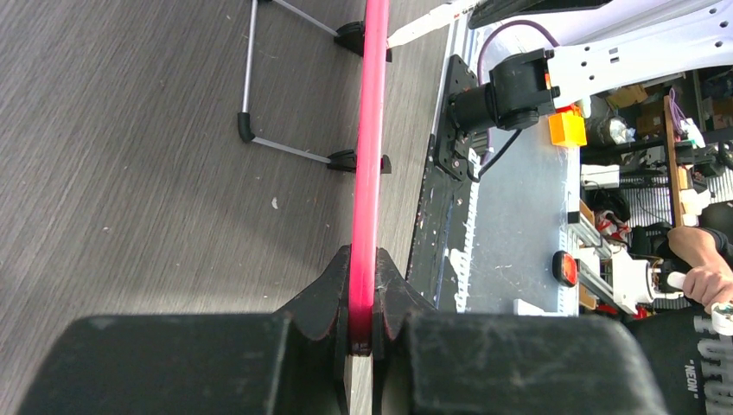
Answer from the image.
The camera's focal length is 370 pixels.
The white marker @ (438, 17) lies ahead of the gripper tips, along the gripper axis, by 12.3 centimeters.
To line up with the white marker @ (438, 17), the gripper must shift right.
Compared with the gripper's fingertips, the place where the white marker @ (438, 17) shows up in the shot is higher.
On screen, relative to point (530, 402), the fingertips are higher.
